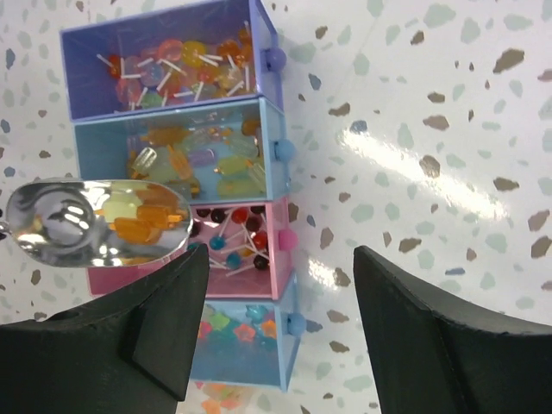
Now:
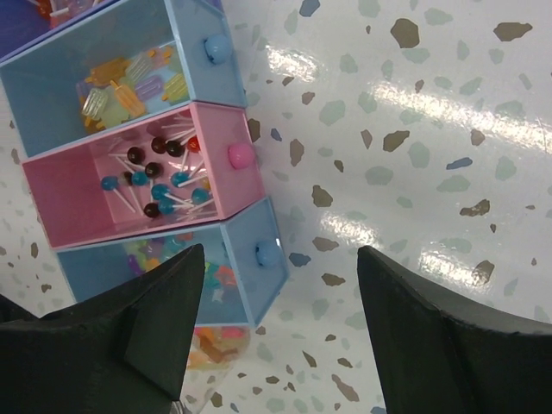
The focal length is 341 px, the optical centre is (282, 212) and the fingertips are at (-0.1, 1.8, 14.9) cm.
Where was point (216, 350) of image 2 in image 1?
[231, 400]
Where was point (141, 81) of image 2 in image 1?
[196, 150]
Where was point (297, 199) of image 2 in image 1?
[319, 276]
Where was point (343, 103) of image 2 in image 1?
[373, 207]
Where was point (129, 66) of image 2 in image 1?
[188, 136]
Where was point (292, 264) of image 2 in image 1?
[305, 329]
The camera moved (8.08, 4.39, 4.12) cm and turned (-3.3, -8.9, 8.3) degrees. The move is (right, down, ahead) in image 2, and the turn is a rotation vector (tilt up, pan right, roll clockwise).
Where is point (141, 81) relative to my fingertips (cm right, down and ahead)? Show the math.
In image 1: (196, 150)
Lens distortion: small
Without the rotation = (196, 150) rotated by (3.3, 8.9, -8.3) degrees = (241, 141)
Shift in x = 241 - 141 = 100 px
Pixels from centre = 241 - 282 = -41 px
Depth = (focal length * move right - pixels from centre * move ahead) / shift = (341 * 8.08 - (-41) * 4.12) / 100 = (2755.28 - (-168.92)) / 100 = 2924.2 / 100 = 29.2 cm
Right of the camera ≈ -12.3 cm
Down from the camera ≈ -11.4 cm
From the fingertips = (right, down, depth) - fingertips = (-12.3, -11.4, 29.2) - (-0.1, 1.8, 14.9) = (-12.2, -13.2, 14.3) cm
Between the fingers? no
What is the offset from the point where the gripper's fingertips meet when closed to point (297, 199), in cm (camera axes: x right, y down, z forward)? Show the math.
In image 1: (319, 276)
Lens distortion: small
Without the rotation = (319, 276) rotated by (3.3, 8.9, -8.3) degrees = (381, 248)
Shift in x = 381 - 297 = 84 px
Pixels from centre = 381 - 282 = 99 px
Depth = (focal length * move right - pixels from centre * move ahead) / shift = (341 * 8.08 - 99 * 4.12) / 84 = (2755.28 - 407.88) / 84 = 2347.4 / 84 = 27.9 cm
Right of the camera = (x - centre x) * depth / focal length = (297 - 282) * 27.9 / 341 = 1.2 cm
Down from the camera = (y - centre y) * depth / focal length = (199 - 212) * 27.9 / 341 = -1.1 cm
From the fingertips = (right, down, depth) - fingertips = (1.2, -1.1, 27.9) - (-0.1, 1.8, 14.9) = (1.3, -2.9, 13.0) cm
Between the fingers? no
